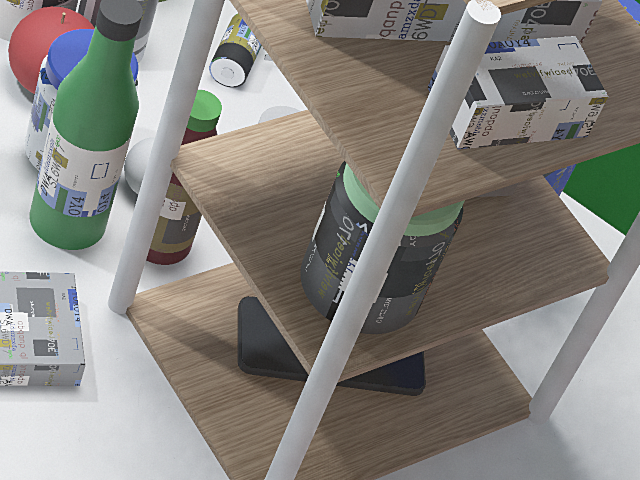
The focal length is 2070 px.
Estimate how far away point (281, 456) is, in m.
1.388
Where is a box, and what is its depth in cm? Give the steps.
Position in the image: (528, 94)
Edges: (521, 40), (531, 141)
Size in pixels = √((531 - 521)² + (141 - 40)²) = 101 px
Actual size ≈ 6.3 cm
Depth = focal length × actual size / size in pixels = 2070 × 6.3 / 101 = 129.1 cm
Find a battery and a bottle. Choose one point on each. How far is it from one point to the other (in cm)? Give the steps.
Battery: pixel (235, 54), depth ≈ 171.3 cm
Bottle: pixel (89, 134), depth ≈ 148.1 cm
Gap across the image ≈ 12.3 cm
Depth gap = 171.3 - 148.1 = 23.2 cm
Distance = √(gap across the image² + depth gap²) = √(12.3² + 23.2²) = 26.3 cm
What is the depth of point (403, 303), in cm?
134.4
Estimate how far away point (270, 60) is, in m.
1.753
